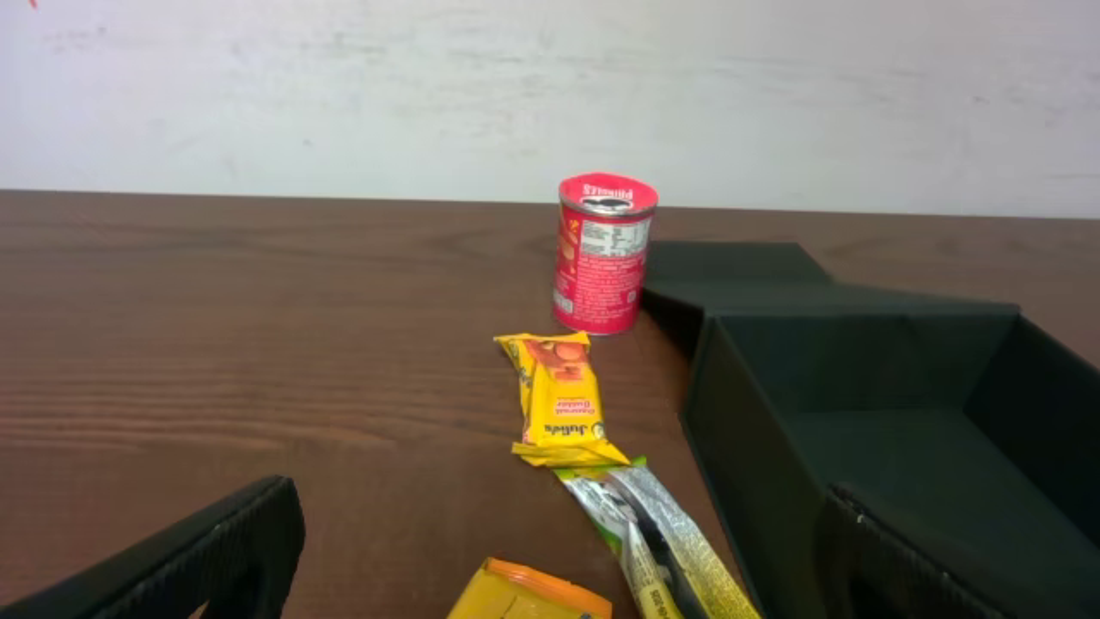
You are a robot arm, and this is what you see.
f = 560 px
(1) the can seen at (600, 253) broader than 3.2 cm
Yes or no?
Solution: yes
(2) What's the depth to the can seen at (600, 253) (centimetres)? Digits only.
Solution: 38.5
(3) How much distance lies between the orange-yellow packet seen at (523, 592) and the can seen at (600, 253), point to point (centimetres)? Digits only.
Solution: 22.5
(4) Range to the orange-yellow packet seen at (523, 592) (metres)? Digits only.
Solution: 0.228
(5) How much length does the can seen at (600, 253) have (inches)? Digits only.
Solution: 4.7
